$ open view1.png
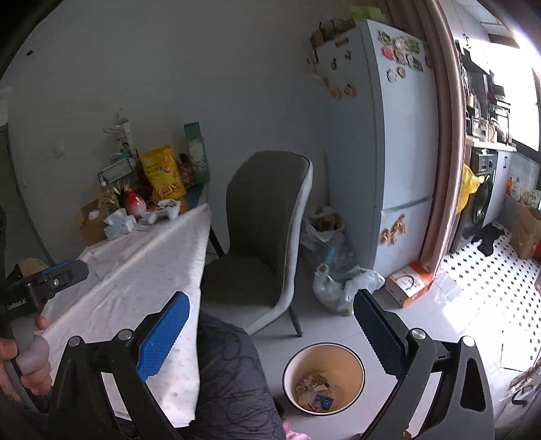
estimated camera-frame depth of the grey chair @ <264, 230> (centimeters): 84
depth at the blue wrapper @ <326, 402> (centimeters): 54
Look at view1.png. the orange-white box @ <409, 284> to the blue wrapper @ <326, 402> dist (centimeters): 82
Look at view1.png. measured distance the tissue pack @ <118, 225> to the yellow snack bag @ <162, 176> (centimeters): 34
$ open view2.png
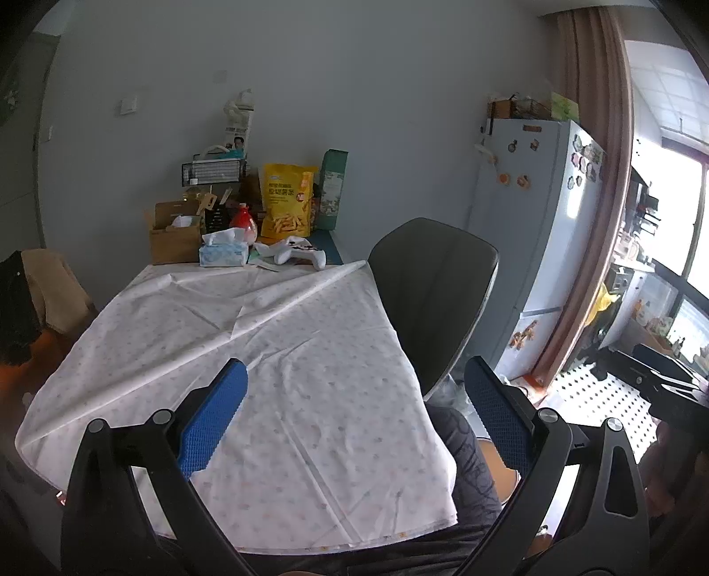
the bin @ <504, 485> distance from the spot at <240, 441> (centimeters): 73
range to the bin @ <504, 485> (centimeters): 53
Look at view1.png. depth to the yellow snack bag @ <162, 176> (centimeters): 91
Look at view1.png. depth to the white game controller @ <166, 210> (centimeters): 74
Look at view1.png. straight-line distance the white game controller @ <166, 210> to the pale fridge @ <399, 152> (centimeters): 99
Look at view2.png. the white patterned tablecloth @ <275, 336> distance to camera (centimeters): 49
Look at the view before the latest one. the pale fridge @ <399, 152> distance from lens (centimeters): 72
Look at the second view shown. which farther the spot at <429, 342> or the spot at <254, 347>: spot at <429, 342>
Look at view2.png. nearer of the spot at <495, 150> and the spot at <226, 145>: spot at <226, 145>
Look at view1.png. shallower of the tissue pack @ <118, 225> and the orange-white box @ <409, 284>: tissue pack
